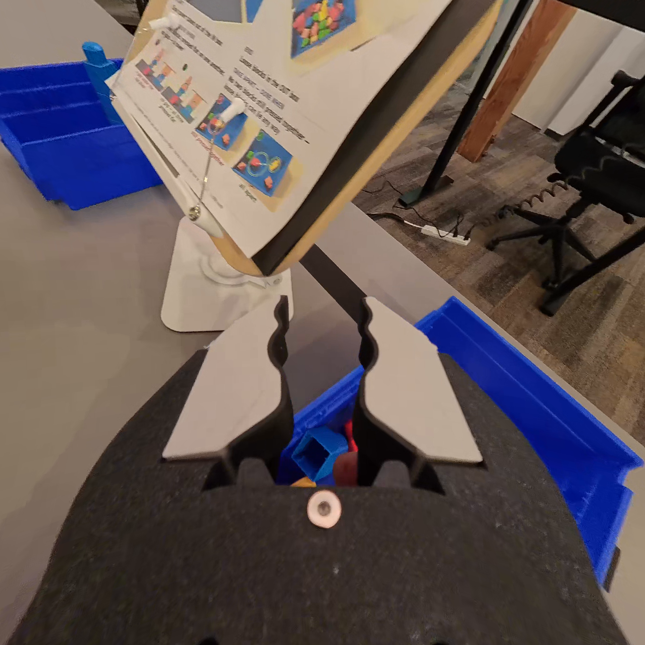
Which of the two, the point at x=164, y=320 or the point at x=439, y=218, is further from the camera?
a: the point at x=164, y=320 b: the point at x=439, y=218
b

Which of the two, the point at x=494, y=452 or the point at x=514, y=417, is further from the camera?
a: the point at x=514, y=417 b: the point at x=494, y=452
a

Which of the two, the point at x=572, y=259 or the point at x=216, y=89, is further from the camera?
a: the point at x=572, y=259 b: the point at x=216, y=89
a

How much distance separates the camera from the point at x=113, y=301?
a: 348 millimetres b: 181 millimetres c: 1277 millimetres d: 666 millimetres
a

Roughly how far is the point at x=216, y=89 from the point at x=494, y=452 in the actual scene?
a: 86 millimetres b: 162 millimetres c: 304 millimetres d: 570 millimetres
c

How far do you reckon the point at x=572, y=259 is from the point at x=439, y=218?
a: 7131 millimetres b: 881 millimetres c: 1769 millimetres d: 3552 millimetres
b

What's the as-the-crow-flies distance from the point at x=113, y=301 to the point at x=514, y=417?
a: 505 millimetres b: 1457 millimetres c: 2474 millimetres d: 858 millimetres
a

